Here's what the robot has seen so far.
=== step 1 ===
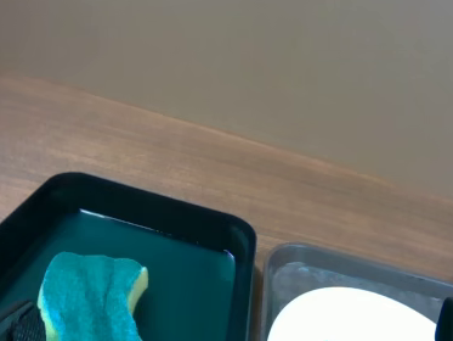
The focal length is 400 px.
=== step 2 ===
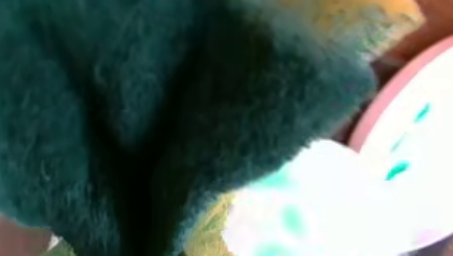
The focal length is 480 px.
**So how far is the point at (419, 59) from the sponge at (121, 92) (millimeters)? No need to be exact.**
286 millimeters

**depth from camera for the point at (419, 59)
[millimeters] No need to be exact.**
328 millimeters

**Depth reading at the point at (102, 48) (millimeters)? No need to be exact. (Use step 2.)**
79 millimeters

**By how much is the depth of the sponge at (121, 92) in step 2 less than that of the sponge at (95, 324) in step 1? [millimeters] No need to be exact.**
159 millimeters

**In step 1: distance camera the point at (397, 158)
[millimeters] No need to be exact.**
598 millimeters

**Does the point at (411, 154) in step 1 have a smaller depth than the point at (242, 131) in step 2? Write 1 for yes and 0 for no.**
0

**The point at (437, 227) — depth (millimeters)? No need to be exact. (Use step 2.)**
423 millimeters

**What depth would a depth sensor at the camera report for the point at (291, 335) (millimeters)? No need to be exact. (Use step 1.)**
289 millimeters

